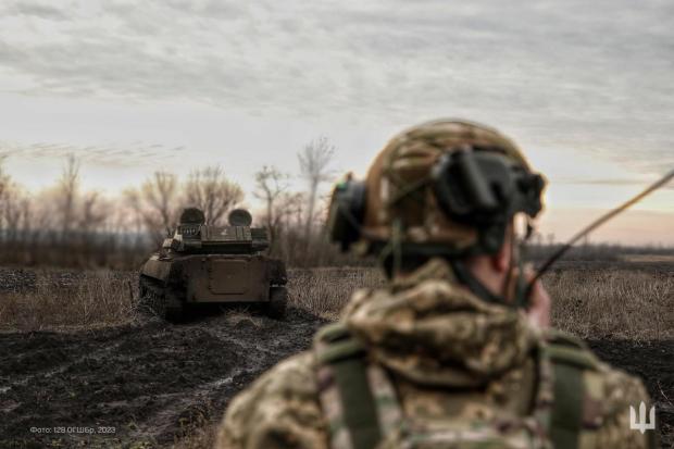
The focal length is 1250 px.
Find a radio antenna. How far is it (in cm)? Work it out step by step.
Location: (596, 226)
Opposite edges: (527, 286), (673, 170)
Span in pixels = sqrt((673 - 527)^2 + (286 - 170)^2) = 186 px
Actual span: about 24.8 cm
Depth = focal length * actual span / span in pixels = 1250 * 24.8 / 186 = 166.7 cm
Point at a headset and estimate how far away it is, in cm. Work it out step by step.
Location: (457, 196)
Opposite edges: (331, 213), (544, 185)
Span in pixels = sqrt((544 - 331)^2 + (213 - 185)^2) = 215 px
Actual span: about 24.8 cm
Depth = focal length * actual span / span in pixels = 1250 * 24.8 / 215 = 144.2 cm
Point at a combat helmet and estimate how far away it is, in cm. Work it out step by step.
Location: (437, 194)
Opposite edges: (328, 220), (541, 176)
Span in pixels = sqrt((541 - 328)^2 + (220 - 176)^2) = 217 px
Actual span: about 25.7 cm
Depth = focal length * actual span / span in pixels = 1250 * 25.7 / 217 = 148.0 cm
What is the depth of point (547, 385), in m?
1.432
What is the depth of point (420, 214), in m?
1.477
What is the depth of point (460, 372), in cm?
135.0
